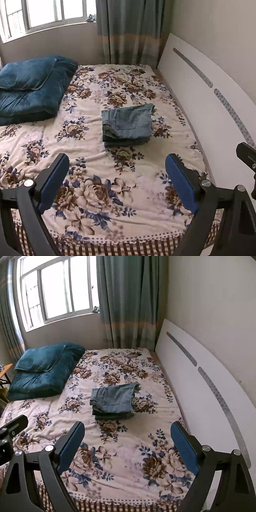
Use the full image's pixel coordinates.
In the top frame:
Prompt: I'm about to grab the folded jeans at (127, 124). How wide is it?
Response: 10.8 in

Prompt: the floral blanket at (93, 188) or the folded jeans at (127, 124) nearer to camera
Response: The floral blanket

